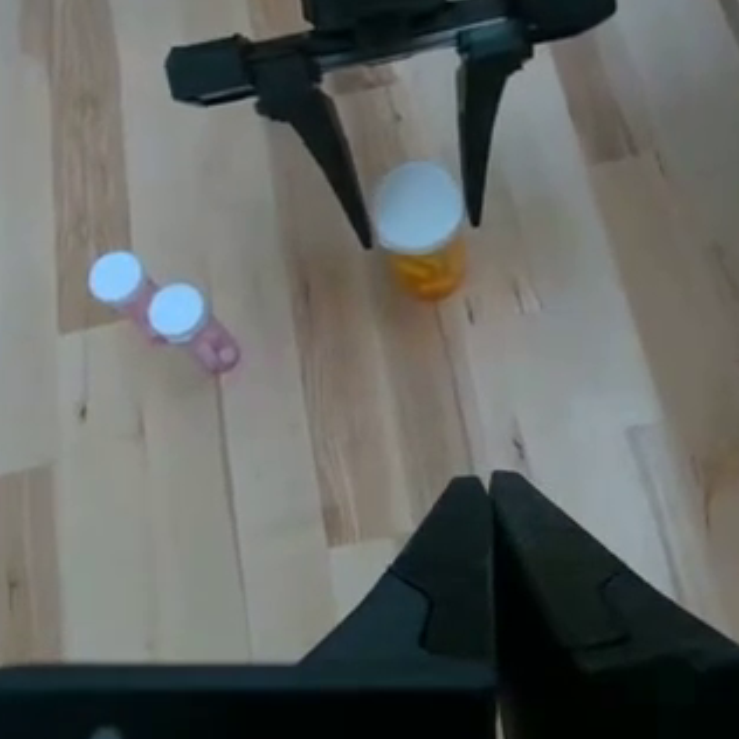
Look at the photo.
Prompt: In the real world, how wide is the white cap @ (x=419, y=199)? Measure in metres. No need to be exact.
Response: Maybe 0.04 metres.

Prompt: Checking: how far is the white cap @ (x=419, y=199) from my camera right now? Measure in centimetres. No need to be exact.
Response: Estimated at 35 centimetres.

